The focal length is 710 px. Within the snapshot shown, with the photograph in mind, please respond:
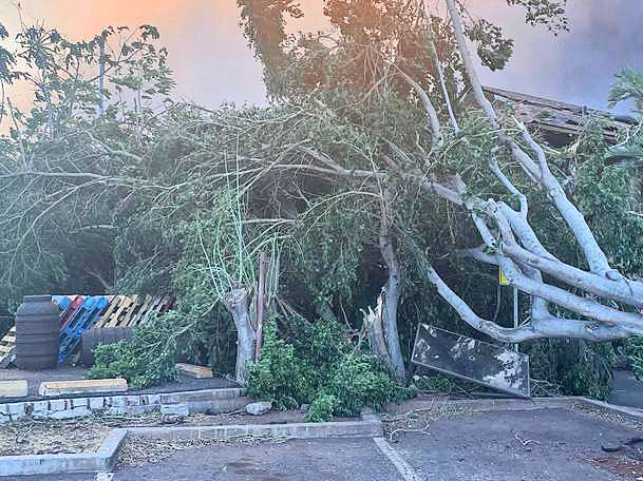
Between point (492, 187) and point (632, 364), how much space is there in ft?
15.7

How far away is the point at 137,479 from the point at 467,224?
6.36m

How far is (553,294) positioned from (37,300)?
362 inches

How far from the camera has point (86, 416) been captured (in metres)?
8.97

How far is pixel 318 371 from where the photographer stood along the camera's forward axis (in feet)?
32.5

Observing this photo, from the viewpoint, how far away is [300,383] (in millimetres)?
9482

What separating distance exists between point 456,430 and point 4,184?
38.1 ft

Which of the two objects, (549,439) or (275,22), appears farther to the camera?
(275,22)

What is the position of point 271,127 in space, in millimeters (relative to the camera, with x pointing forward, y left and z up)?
(11182, 771, 1793)

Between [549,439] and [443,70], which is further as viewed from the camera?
[443,70]

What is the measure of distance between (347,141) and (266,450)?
4696 mm

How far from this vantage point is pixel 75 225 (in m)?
15.4

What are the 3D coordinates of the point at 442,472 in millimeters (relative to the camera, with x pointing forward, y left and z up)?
(6693, -1153, -2187)

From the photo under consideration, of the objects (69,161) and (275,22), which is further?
(69,161)

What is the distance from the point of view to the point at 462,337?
1066 centimetres

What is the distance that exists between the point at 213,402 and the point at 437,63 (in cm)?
635

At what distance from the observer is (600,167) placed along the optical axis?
10277mm

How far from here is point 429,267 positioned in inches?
433

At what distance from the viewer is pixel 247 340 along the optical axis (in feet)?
33.9

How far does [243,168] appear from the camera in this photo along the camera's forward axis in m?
11.3

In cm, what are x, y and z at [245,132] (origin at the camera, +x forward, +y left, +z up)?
(1128, 119, 172)

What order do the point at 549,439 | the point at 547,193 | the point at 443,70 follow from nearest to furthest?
the point at 549,439 → the point at 547,193 → the point at 443,70

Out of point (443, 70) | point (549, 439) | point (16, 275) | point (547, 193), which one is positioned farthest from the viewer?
point (16, 275)
